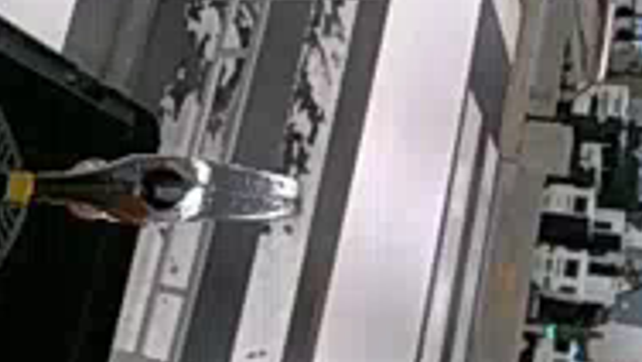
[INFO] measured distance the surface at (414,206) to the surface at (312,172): 1424 mm
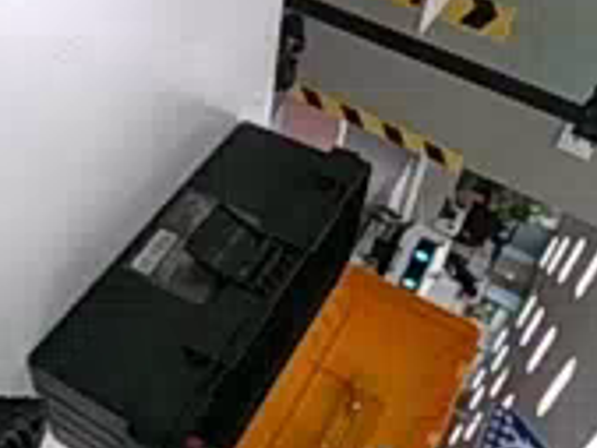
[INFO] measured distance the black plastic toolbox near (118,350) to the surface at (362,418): 317 mm
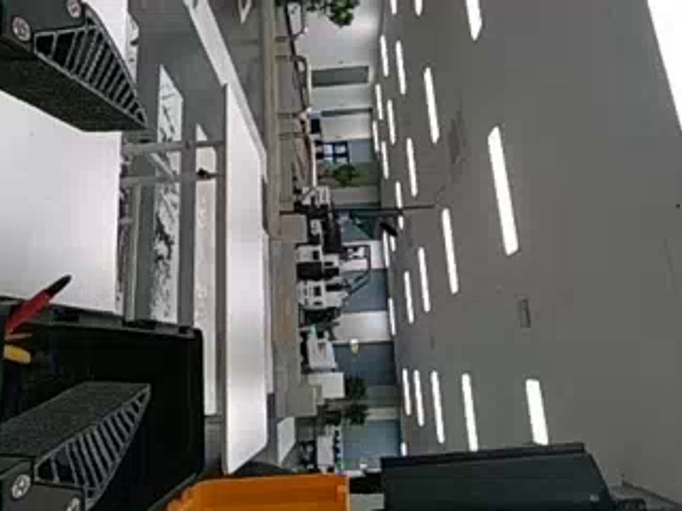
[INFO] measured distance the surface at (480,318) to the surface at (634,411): 2817 mm
